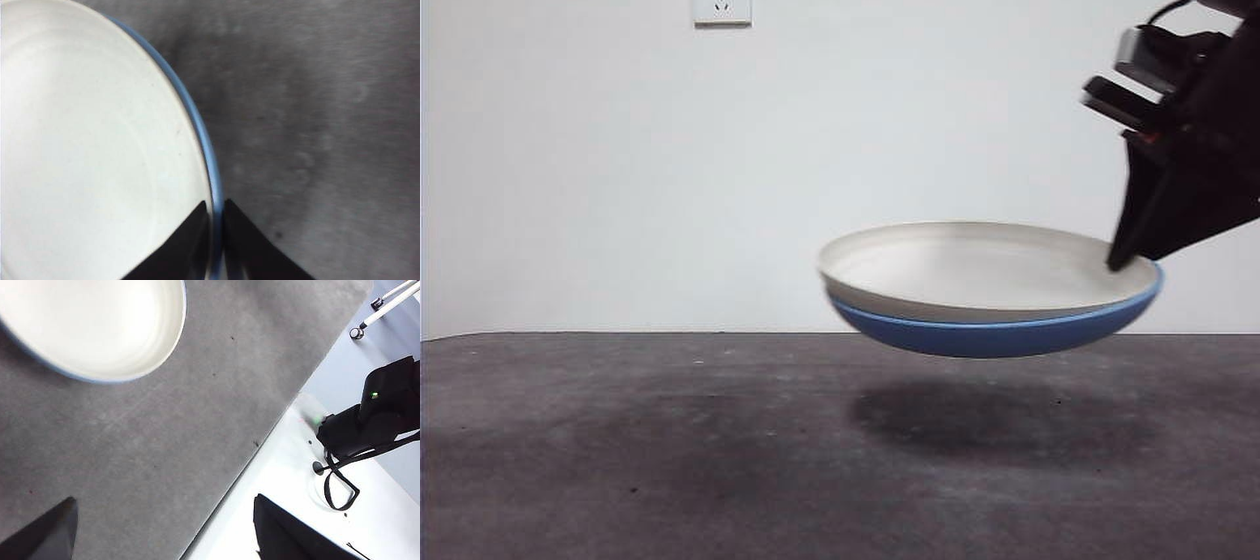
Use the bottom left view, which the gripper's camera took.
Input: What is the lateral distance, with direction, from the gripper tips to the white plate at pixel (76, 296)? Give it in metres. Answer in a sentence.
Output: Taken left-right from the claw, the white plate at pixel (76, 296) is located 0.103m left.
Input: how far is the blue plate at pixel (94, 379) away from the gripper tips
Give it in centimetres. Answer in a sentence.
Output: Measured at the fingertips, my distance to the blue plate at pixel (94, 379) is 26.0cm.
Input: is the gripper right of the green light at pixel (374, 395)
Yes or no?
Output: No
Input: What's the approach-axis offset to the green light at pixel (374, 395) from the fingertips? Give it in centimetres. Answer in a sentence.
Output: Along where the gripper points, the separation between its tips and the green light at pixel (374, 395) is 34.7cm.
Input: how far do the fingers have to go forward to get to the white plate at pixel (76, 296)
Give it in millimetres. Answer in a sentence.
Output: To be level with the white plate at pixel (76, 296), the gripper must still advance 332mm.
